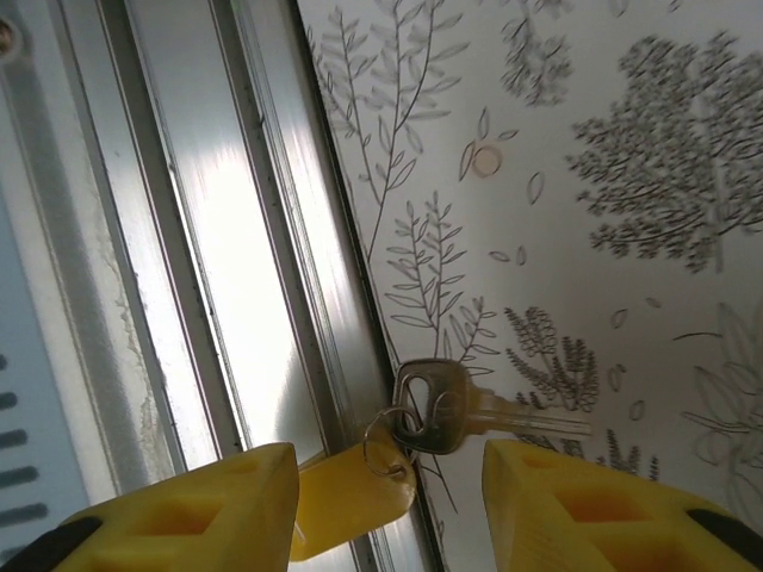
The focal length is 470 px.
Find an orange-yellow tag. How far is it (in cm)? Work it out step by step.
Location: (340, 502)
Edges: (320, 461), (363, 534)
Span in pixels = sqrt((363 - 320)**2 + (534 - 461)**2) = 85 px
Actual span ~ 2.1 cm
Distance from the camera = focal length * actual span / span in pixels = 470 * 2.1 / 85 = 11.6 cm
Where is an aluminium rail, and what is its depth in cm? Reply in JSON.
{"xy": [252, 299], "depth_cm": 12.6}
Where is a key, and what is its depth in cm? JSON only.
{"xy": [440, 406], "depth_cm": 12.2}
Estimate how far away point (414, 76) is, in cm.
11.9
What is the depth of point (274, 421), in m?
0.13
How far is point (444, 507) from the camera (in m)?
0.12
